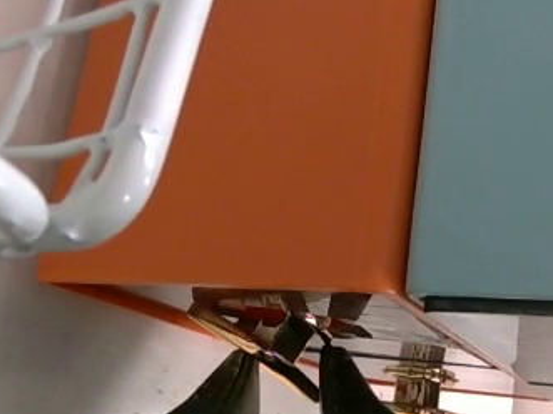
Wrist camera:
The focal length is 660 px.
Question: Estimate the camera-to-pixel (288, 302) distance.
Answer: Approx. 11.0 centimetres

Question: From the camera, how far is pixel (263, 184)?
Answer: Approx. 10.0 centimetres

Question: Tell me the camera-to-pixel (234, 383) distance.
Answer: Approx. 11.4 centimetres

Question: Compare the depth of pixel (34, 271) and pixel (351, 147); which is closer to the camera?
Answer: Pixel (351, 147)

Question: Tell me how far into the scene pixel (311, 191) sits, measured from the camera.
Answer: Approx. 9.5 centimetres

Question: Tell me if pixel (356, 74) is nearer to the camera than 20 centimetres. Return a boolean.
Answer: True

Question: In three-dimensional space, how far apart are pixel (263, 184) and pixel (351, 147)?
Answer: Approx. 1.5 centimetres

